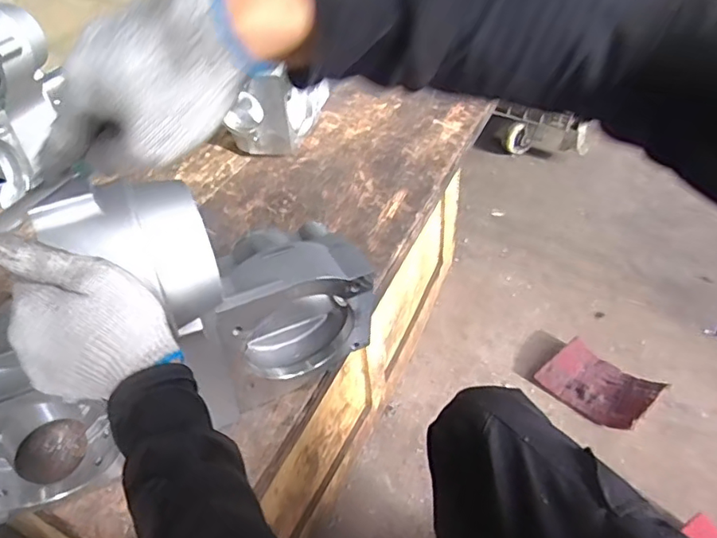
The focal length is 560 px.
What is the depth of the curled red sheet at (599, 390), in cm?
116.2
